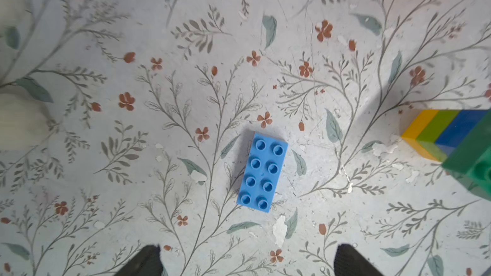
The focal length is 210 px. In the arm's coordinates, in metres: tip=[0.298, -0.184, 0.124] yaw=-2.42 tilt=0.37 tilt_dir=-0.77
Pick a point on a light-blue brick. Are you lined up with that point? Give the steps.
Light-blue brick: at (262, 171)
Going straight down, the gripper lands at: (256, 183)
Error right in the image ≈ 0.005 m
Error up in the image ≈ 0.010 m
Image right, in the arm's axes = (cos(yaw), sin(yaw)) = (cos(-2.42), sin(-2.42)) = (-0.751, -0.661)
Image up, in the arm's axes = (-sin(yaw), cos(yaw)) = (0.661, -0.751)
Move = error right × image right + error up × image up = 0.005 × (-0.751, -0.661) + 0.010 × (0.661, -0.751) = (0.003, -0.011) m
Goal = tip + move = (0.298, -0.184) + (0.003, -0.011) = (0.301, -0.195) m
Length of the move = √(0.003² + (-0.011)²) = 0.011 m
Lined up (within 0.02 m)? 0.011 < 0.02, so yes
